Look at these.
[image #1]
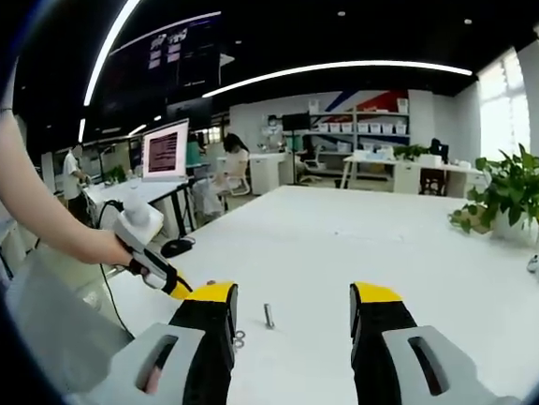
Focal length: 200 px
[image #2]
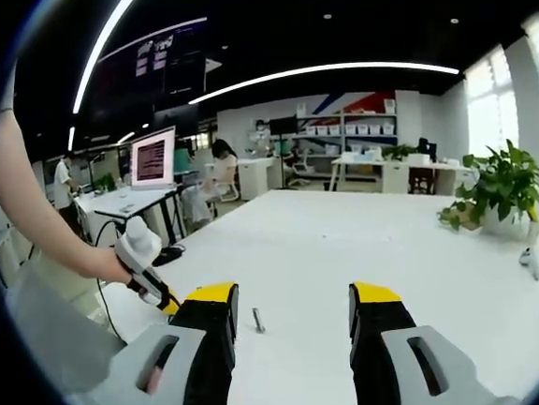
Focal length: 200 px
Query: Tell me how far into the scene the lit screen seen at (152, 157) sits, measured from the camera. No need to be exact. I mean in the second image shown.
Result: The range from the camera to the lit screen seen at (152, 157) is 75cm.
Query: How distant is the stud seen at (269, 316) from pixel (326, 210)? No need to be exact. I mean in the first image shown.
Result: The segment joining pixel (326, 210) and the stud seen at (269, 316) has a length of 62cm.
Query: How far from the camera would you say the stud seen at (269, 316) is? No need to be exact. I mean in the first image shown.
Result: Along the camera's viewing axis, the stud seen at (269, 316) is 29cm out.
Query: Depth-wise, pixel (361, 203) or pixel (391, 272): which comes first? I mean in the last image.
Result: Of pixel (361, 203) and pixel (391, 272), the lower depth value goes to pixel (391, 272).
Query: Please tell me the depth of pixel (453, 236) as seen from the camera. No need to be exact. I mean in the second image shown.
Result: The camera is separated from pixel (453, 236) by 46cm.
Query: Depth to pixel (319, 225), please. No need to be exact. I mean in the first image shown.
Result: From the look of it, pixel (319, 225) is 70cm from the camera.
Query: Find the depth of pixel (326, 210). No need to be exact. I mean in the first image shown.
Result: From the look of it, pixel (326, 210) is 84cm from the camera.
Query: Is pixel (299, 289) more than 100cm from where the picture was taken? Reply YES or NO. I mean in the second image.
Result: NO.
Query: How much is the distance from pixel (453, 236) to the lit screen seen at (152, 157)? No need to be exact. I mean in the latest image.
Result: The straight-line distance between pixel (453, 236) and the lit screen seen at (152, 157) is 123cm.
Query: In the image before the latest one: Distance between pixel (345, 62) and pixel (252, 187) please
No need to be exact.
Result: distance from pixel (345, 62) to pixel (252, 187) is roughly 328cm
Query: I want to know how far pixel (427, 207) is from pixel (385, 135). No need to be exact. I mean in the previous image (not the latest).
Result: The 3D distance between pixel (427, 207) and pixel (385, 135) comes to 495cm.
